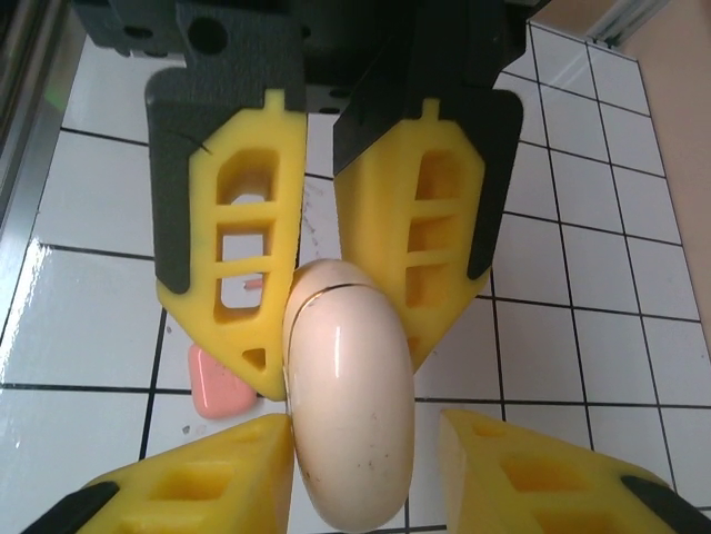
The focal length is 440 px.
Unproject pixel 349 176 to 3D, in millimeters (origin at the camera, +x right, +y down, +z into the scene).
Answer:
(-1, -24, 112)

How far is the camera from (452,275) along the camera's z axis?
9.6 cm

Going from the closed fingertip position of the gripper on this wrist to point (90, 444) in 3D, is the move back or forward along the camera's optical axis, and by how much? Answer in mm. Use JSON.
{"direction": "forward", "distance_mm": 200}

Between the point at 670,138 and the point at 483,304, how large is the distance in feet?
1.341

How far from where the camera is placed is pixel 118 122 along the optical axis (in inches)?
14.42

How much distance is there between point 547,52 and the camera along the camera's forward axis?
59.1 cm

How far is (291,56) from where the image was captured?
73 millimetres

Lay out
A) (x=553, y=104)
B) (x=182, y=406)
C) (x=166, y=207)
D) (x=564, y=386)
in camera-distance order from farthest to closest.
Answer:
(x=553, y=104) > (x=564, y=386) > (x=182, y=406) > (x=166, y=207)

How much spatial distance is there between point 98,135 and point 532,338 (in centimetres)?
43.7

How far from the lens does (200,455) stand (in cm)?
7.1

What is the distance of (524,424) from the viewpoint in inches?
16.05

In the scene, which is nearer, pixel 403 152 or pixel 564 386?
pixel 403 152

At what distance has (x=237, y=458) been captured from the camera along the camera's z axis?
7.0cm

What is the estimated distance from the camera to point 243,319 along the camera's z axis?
0.089 m

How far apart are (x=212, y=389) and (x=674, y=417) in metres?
0.480

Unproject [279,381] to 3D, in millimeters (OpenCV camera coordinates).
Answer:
(-16, 23, 94)

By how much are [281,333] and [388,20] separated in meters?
0.065

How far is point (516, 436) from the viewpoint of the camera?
74 millimetres

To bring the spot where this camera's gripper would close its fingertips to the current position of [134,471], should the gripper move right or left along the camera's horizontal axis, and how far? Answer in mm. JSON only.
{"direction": "left", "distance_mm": 36}

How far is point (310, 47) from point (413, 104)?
31mm

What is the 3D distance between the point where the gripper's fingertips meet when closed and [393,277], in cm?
3.4

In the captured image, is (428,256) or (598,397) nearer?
(428,256)

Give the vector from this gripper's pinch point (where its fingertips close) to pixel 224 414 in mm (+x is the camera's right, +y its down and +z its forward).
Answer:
(-96, 69, 223)

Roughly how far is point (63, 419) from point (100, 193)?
17.0 cm

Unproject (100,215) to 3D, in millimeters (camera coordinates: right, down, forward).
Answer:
(-199, -44, 340)

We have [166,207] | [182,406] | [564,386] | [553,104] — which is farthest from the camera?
[553,104]

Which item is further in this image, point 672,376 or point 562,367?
point 672,376
